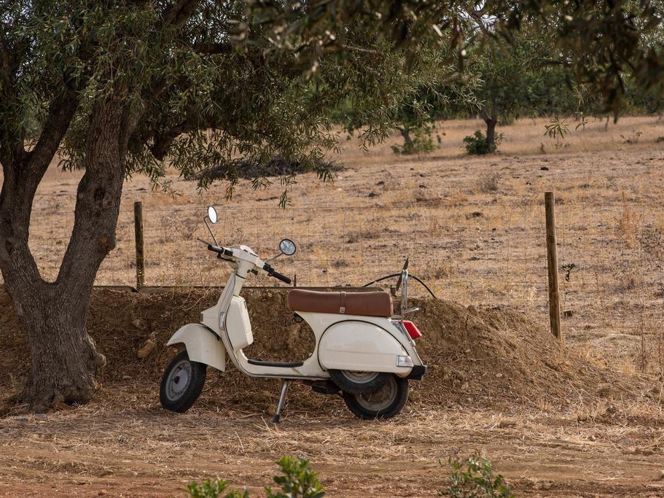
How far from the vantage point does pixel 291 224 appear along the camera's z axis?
3665 cm

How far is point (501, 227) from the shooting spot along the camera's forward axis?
3432cm

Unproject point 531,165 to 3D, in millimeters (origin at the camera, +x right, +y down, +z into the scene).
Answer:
(6285, -2638, 54574)

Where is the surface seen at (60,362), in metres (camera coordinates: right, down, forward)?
(-2.38, 1.00, 15.18)

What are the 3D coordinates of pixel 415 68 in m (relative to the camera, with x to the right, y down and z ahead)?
(0.73, -1.56, 15.05)

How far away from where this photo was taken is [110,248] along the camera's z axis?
15.4 metres

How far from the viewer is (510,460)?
1141 centimetres

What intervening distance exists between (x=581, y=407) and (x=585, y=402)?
0.51 metres

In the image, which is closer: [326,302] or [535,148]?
[326,302]

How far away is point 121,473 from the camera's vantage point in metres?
11.1

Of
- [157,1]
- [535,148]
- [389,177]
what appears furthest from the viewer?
[535,148]

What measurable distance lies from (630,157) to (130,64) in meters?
43.4

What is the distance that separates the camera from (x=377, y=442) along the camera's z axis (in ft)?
41.0

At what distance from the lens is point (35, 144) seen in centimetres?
1660

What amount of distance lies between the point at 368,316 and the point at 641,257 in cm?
1495

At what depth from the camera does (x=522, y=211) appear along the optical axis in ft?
123

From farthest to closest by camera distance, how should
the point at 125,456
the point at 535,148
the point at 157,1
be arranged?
the point at 535,148 > the point at 157,1 > the point at 125,456

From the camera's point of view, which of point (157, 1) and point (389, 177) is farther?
point (389, 177)

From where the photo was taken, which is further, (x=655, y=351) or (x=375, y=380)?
(x=655, y=351)

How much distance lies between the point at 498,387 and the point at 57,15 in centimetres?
517

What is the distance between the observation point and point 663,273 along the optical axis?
26.0m

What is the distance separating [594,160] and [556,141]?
1491 centimetres

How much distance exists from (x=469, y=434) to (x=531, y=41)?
423 cm
